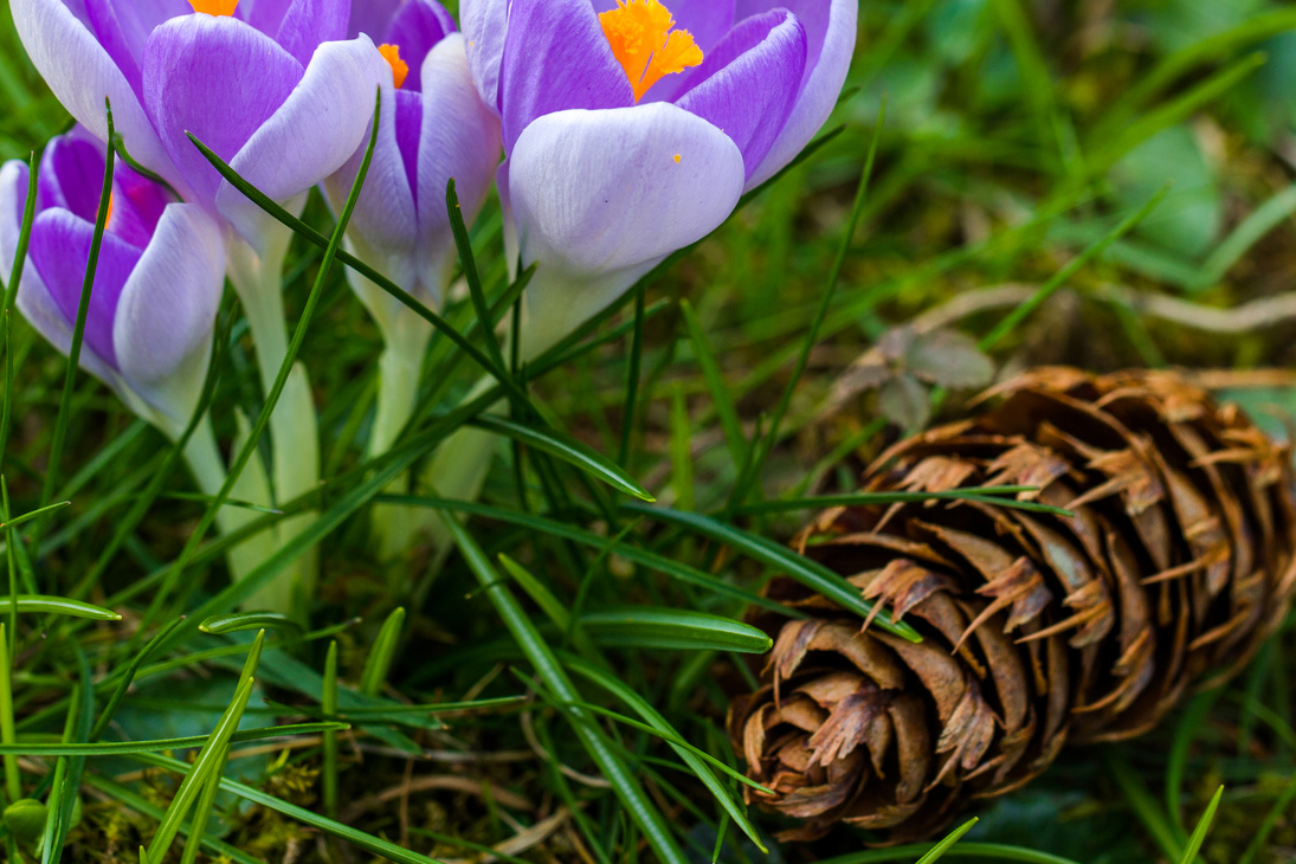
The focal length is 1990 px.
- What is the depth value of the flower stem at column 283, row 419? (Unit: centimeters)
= 21.9
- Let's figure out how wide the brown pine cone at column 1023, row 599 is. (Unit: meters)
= 0.040
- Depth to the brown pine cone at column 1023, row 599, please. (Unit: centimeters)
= 21.6
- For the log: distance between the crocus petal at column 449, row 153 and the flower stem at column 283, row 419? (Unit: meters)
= 0.040
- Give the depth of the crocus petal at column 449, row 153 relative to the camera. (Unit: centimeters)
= 20.0
